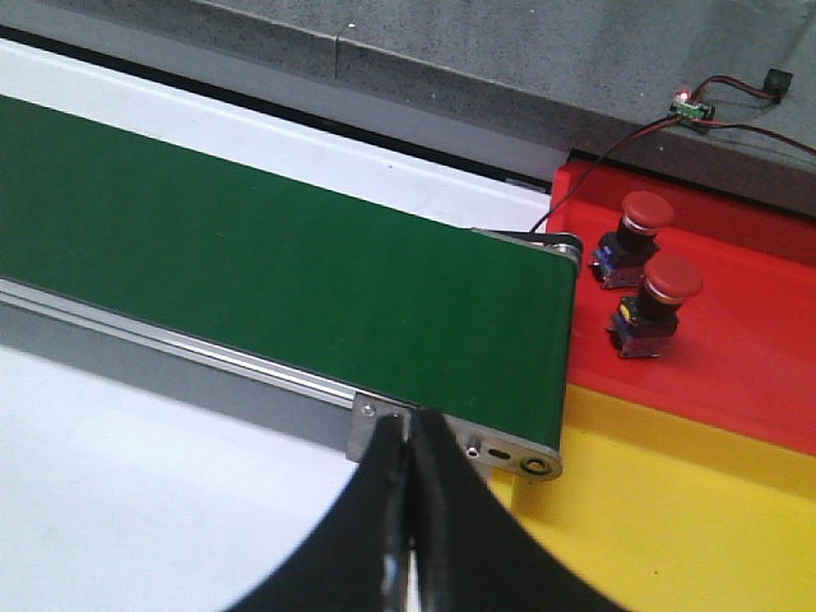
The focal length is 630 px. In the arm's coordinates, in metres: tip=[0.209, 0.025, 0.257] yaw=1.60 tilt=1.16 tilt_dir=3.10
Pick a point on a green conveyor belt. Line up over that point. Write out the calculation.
Green conveyor belt: pixel (256, 255)
Where the gripper would land: below the image
Gap right in the image ~ -0.072 m
Gap up in the image ~ 0.229 m
Image right, in the arm's axes = (cos(yaw), sin(yaw)) = (cos(1.60), sin(1.60)) = (-0.029, 1.000)
Image up, in the arm's axes = (-sin(yaw), cos(yaw)) = (-1.000, -0.029)
Move = gap right * image right + gap up * image up = -0.072 * (-0.029, 1.000) + 0.229 * (-1.000, -0.029) = (-0.227, -0.079) m
Target = tip + move = (0.209, 0.025) + (-0.227, -0.079) = (-0.018, -0.054) m
Distance to move = sqrt((-0.227)**2 + (-0.079)**2) = 0.240 m
Lined up before the move (within 0.02 m)? 0.240 >= 0.02, so no
